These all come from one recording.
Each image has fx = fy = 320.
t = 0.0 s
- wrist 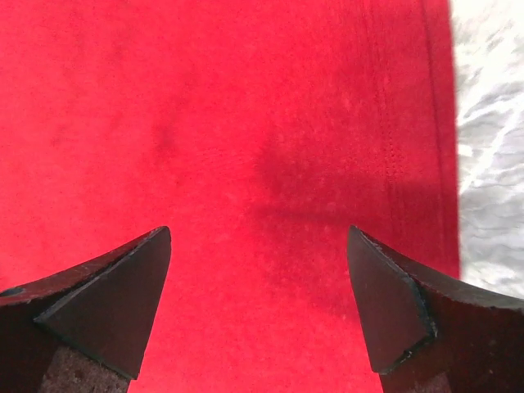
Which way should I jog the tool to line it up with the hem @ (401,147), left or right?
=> Right
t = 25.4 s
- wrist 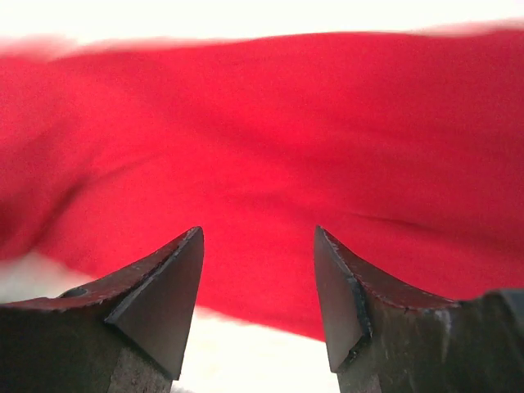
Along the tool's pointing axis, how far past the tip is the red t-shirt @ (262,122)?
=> 10.4 centimetres
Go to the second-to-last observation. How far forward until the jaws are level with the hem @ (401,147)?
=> 4.1 centimetres
